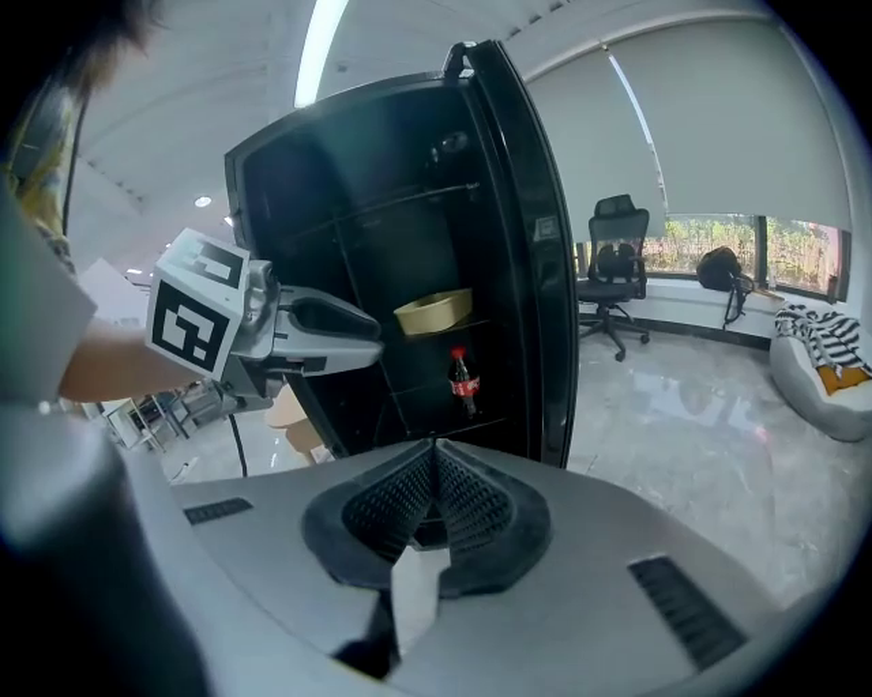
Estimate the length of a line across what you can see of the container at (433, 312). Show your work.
Actual size ≈ 13.5 cm
Edge pixels: (399, 325), (472, 301)
Size in pixels = √((472 - 399)² + (325 - 301)²) = 77 px
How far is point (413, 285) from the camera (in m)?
0.424
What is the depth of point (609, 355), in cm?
115.9
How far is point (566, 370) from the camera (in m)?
0.236
